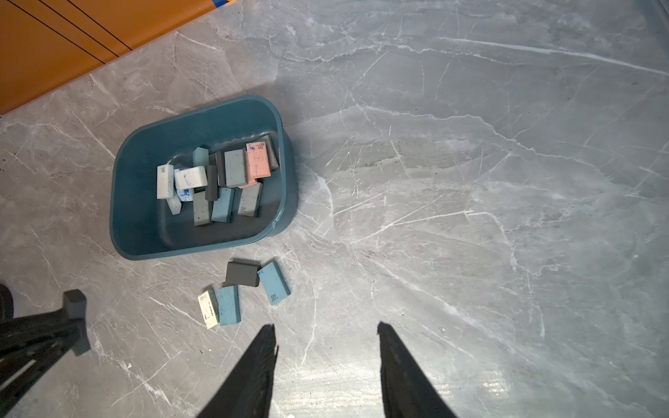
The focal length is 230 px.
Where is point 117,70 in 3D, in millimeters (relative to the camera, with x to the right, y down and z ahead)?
(-414, -246, 428)

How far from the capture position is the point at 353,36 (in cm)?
32.9

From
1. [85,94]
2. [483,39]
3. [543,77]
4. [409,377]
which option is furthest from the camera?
[85,94]

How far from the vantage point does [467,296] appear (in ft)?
0.836

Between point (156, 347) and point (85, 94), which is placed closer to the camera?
point (156, 347)

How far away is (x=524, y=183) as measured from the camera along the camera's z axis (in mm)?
258

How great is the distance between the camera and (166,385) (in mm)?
314

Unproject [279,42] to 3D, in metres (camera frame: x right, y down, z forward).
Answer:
(-0.086, -0.239, 0.355)

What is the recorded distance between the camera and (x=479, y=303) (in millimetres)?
252

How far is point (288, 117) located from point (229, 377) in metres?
0.315

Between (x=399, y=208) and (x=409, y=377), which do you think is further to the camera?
(x=399, y=208)

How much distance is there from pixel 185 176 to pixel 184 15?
0.326m

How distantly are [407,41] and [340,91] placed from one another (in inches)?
4.12

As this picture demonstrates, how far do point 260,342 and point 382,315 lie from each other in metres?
0.215

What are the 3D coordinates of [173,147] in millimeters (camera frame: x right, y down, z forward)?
(-242, -86, 343)

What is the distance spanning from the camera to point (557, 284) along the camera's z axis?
24.0 centimetres

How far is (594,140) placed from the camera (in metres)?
0.250

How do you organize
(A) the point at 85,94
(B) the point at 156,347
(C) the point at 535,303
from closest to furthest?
1. (C) the point at 535,303
2. (B) the point at 156,347
3. (A) the point at 85,94

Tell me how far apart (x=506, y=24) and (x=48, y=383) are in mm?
805

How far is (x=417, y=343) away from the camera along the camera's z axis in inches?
10.18

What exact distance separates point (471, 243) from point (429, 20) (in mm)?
270

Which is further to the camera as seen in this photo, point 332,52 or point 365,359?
point 332,52

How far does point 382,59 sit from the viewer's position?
1.030ft
